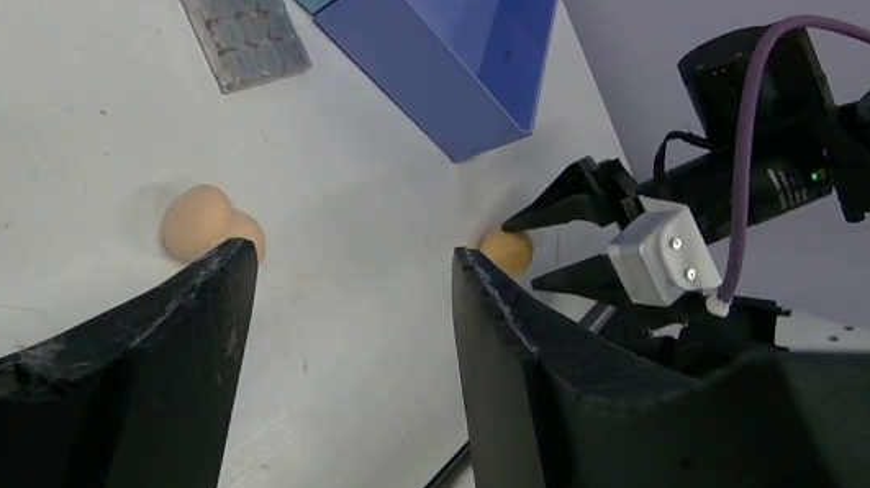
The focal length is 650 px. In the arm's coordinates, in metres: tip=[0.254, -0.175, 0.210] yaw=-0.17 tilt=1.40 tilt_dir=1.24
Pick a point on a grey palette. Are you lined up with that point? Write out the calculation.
Grey palette: at (249, 41)
Spot straight below the gripper: (52, 366)
Gap right in the image ≈ 0.067 m
Gap up in the image ≈ 0.203 m
Image right, in the arm's axes = (cos(yaw), sin(yaw)) = (cos(-0.17), sin(-0.17)) = (0.986, -0.169)
Image up, in the arm's axes = (-sin(yaw), cos(yaw)) = (0.169, 0.986)
Move = gap right · image right + gap up · image up = 0.067 · (0.986, -0.169) + 0.203 · (0.169, 0.986) = (0.100, 0.189) m
Target = tip + move = (0.254, -0.175) + (0.100, 0.189) = (0.354, 0.014) m
Length of the move = √(0.100² + 0.189²) = 0.214 m
Lined up (within 0.02 m)? 0.214 ≥ 0.02, so no
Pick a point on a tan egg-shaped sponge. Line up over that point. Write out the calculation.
Tan egg-shaped sponge: at (512, 251)
Spot straight below the gripper: (52, 366)
Gap right in the image ≈ 0.310 m
Gap up in the image ≈ 0.125 m
Image right, in the arm's axes = (cos(yaw), sin(yaw)) = (cos(-0.17), sin(-0.17)) = (0.986, -0.169)
Image up, in the arm's axes = (-sin(yaw), cos(yaw)) = (0.169, 0.986)
Move = gap right · image right + gap up · image up = 0.310 · (0.986, -0.169) + 0.125 · (0.169, 0.986) = (0.327, 0.071) m
Target = tip + move = (0.254, -0.175) + (0.327, 0.071) = (0.581, -0.104) m
Length of the move = √(0.327² + 0.071²) = 0.335 m
Already lined up (within 0.02 m)? 0.335 ≥ 0.02, so no
